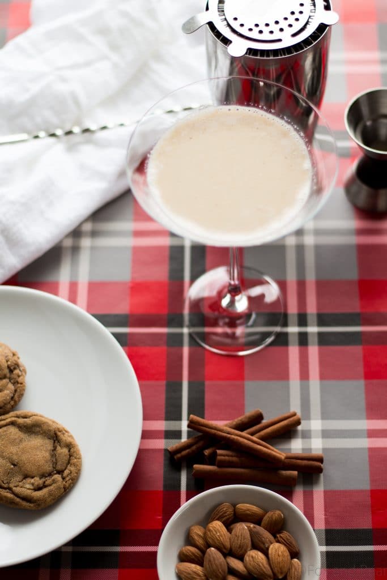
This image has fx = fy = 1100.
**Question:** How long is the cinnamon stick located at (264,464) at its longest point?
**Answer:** 69 mm

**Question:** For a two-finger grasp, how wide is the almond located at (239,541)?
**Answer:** 13 mm

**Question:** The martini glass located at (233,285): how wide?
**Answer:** 120 mm

